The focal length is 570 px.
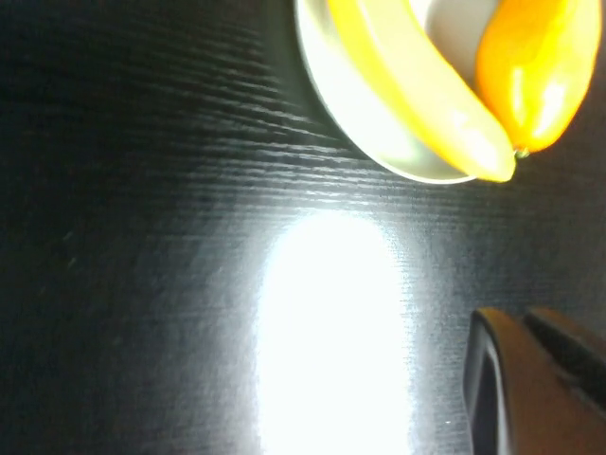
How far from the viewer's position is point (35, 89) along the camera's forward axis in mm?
248

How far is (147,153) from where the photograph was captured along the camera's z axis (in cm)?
26.6

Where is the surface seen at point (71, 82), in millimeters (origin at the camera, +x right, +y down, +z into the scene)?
(-100, -67, 253)

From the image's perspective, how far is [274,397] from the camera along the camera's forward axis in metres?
0.300

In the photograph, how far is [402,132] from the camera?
1.049 ft

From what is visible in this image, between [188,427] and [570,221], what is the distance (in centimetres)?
27.3

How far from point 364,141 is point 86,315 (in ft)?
0.536

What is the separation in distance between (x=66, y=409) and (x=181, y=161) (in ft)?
0.407

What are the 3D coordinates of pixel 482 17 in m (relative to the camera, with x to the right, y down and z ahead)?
(0.104, -0.124, 0.329)

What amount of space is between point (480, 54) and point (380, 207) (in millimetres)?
106

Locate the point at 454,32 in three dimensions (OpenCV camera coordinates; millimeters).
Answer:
(88, -115, 328)

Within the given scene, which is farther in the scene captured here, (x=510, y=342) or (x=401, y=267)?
(x=401, y=267)

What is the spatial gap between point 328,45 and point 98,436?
0.222 meters

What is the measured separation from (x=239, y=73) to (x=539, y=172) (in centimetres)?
20.4

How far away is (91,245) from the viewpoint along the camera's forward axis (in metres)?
0.258

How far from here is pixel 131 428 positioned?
0.887 ft

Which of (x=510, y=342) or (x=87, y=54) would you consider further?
(x=87, y=54)

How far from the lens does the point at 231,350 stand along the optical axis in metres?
0.288

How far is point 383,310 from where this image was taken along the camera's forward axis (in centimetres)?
32.4

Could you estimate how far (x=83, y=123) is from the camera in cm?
25.6

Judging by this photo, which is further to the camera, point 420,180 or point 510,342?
point 420,180
